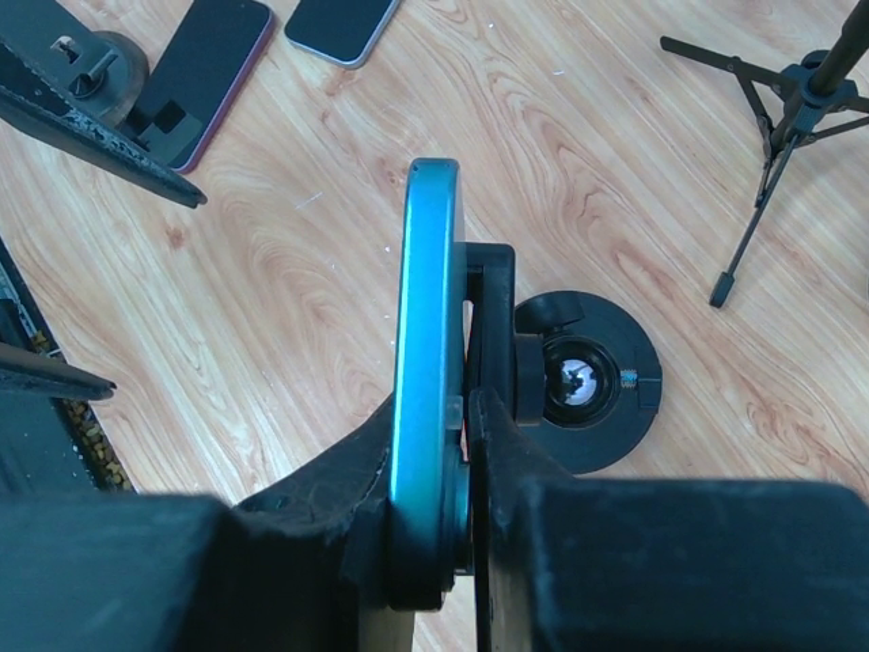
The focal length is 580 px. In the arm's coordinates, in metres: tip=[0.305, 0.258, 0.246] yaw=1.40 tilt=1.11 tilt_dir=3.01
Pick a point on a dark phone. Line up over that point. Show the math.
Dark phone: pixel (336, 27)
Going straight down, the gripper lands at: (448, 393)
Offset right in the picture ≈ -0.118 m
Offset up in the picture ≈ 0.299 m
Picture right, in the arm's axes = (cos(yaw), sin(yaw)) = (cos(1.40), sin(1.40)) = (0.170, 0.985)
Picture up, in the arm's axes = (-sin(yaw), cos(yaw)) = (-0.985, 0.170)
Move = offset right · picture right + offset up · picture up = -0.118 · (0.170, 0.985) + 0.299 · (-0.985, 0.170) = (-0.315, -0.065) m
Goal = tip + move = (0.305, 0.258) + (-0.315, -0.065) = (-0.010, 0.193) m
Length of the move = √((-0.315)² + (-0.065)²) = 0.322 m
Already lined up (within 0.02 m)? 0.322 ≥ 0.02, so no
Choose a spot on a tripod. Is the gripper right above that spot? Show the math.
Tripod: pixel (815, 88)
Going straight down, the gripper lands at: (448, 393)
Offset right in the picture ≈ 0.175 m
Offset up in the picture ≈ 0.171 m
Picture right, in the arm's axes = (cos(yaw), sin(yaw)) = (cos(1.40), sin(1.40)) = (0.170, 0.985)
Picture up, in the arm's axes = (-sin(yaw), cos(yaw)) = (-0.985, 0.170)
Move = offset right · picture right + offset up · picture up = 0.175 · (0.170, 0.985) + 0.171 · (-0.985, 0.170) = (-0.139, 0.201) m
Goal = tip + move = (0.305, 0.258) + (-0.139, 0.201) = (0.166, 0.459) m
Length of the move = √((-0.139)² + 0.201²) = 0.244 m
Lined up (within 0.02 m)? 0.244 ≥ 0.02, so no
